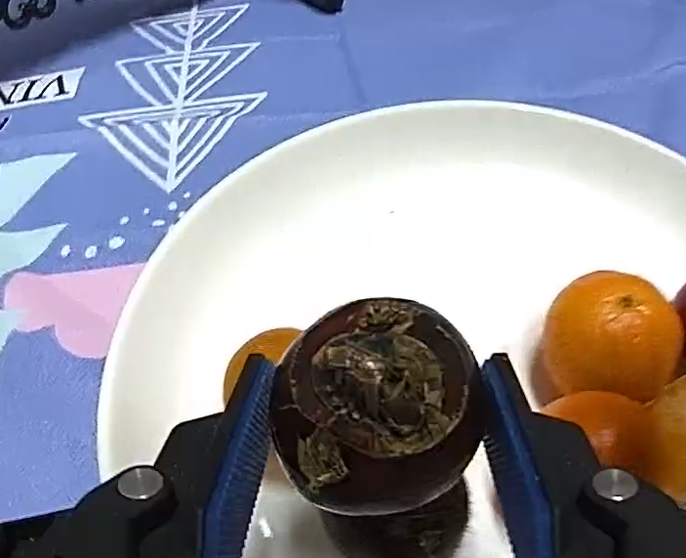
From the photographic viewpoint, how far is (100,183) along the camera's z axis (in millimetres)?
271

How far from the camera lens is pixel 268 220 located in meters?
0.221

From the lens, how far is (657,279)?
217mm

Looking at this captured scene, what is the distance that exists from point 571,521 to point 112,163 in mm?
268

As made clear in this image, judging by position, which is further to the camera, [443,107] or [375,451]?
[443,107]

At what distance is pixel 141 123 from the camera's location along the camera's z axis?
0.299m

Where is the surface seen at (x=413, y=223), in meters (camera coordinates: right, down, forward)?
(0.028, -0.022, 0.238)

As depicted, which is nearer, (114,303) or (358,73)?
(114,303)

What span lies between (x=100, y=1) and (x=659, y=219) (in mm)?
358

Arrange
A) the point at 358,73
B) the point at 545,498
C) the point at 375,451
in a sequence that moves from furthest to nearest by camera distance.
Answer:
the point at 358,73
the point at 375,451
the point at 545,498

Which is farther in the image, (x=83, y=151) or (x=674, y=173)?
(x=83, y=151)

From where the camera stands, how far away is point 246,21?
37.3 centimetres

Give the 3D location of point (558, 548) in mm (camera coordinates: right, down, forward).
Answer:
(27, 36, 69)

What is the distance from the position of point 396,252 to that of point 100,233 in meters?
0.129

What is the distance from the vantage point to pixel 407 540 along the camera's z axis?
0.142 meters

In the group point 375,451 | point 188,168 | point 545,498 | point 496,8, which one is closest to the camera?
point 545,498

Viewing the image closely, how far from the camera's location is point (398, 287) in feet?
0.724

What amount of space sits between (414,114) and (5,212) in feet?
0.654

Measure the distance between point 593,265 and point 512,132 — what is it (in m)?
0.067

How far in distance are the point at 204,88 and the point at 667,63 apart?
0.288m

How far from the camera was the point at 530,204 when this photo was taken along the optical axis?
0.241 metres

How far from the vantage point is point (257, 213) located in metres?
0.219

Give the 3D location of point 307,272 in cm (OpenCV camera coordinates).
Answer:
(-1.3, -0.2, 22.1)
